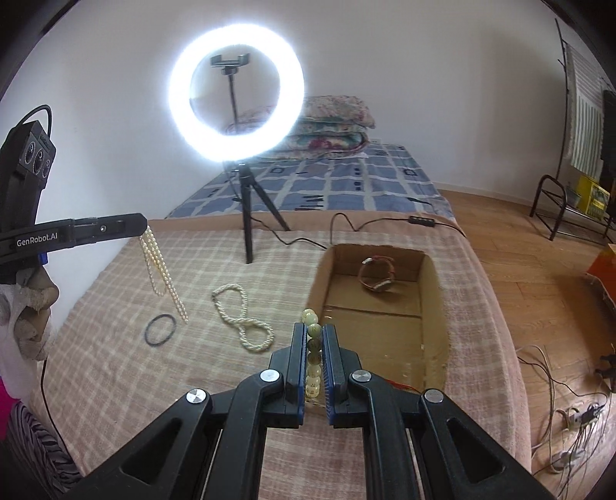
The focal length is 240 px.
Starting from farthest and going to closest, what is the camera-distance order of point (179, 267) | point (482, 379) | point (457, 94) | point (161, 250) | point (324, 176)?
point (457, 94) > point (324, 176) > point (161, 250) > point (179, 267) > point (482, 379)

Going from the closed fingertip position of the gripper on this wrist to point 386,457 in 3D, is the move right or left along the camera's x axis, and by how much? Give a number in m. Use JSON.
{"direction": "right", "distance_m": 0.018}

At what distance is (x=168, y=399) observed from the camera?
0.26m

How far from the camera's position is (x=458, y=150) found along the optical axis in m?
1.27

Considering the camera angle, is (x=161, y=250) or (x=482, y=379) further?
(x=161, y=250)

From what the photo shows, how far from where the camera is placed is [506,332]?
0.29 meters

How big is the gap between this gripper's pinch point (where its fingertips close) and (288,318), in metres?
0.24

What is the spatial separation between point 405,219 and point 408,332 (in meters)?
0.34

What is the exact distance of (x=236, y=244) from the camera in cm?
53.4

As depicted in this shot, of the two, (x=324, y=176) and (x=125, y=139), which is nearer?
(x=125, y=139)

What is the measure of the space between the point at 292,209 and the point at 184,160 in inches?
23.37

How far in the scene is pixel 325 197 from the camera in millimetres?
723

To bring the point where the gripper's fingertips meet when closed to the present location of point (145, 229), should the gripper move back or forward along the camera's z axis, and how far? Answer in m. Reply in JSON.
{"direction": "forward", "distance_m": 0.023}

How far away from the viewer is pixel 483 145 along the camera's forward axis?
1.18m

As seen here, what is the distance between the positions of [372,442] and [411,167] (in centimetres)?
115.2

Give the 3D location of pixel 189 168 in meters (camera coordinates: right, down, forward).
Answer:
(-0.534, -0.442, 0.892)

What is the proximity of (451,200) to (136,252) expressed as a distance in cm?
173.7

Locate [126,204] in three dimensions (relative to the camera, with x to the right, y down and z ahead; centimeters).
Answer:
(-60.8, -20.8, 59.1)

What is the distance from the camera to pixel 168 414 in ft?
0.17

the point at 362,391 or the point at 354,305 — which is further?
the point at 354,305

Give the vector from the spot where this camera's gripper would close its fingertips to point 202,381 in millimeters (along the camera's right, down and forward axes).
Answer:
(-152, 123, 151)

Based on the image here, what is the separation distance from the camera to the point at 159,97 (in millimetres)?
594

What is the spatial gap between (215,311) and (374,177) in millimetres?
748

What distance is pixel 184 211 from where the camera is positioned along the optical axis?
2.569 ft

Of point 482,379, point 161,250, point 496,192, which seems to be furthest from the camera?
point 496,192

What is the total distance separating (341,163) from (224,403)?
1102 mm

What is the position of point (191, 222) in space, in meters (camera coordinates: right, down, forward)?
(-0.362, -0.137, 0.649)
